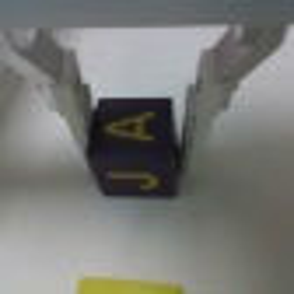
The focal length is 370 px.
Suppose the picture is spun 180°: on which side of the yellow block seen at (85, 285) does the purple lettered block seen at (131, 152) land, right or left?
Left
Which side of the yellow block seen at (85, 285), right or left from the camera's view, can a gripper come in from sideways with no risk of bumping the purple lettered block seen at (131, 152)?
Left
